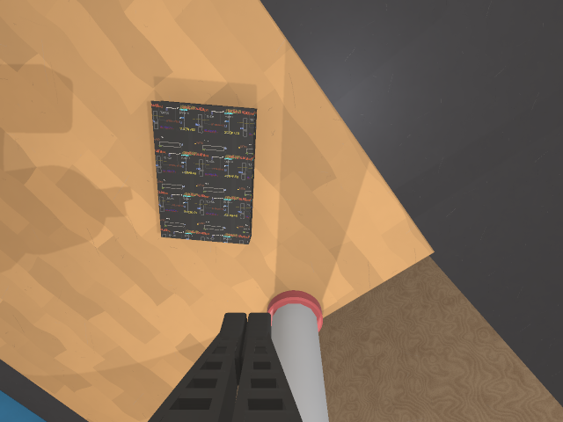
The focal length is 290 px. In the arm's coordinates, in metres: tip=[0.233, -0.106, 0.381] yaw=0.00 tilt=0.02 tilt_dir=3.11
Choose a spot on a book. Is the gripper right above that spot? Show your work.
Book: at (205, 170)
Where the gripper would land: (280, 159)
Gap right in the image ≈ -0.096 m
Gap up in the image ≈ -0.009 m
Image right, in the arm's axes = (cos(yaw), sin(yaw)) = (cos(0.00), sin(0.00)) = (1.000, 0.000)
Image up, in the arm's axes = (-sin(yaw), cos(yaw)) = (0.000, 1.000)
Move = gap right × image right + gap up × image up = -0.096 × (1.000, 0.000) + (-0.009) × (0.000, 1.000) = (-0.096, -0.009) m
Goal = tip + move = (0.233, -0.106) + (-0.096, -0.009) = (0.137, -0.115) m
Distance to move = √((-0.096)² + (-0.009)²) = 0.096 m
Lined up (within 0.02 m)? 0.096 ≥ 0.02, so no
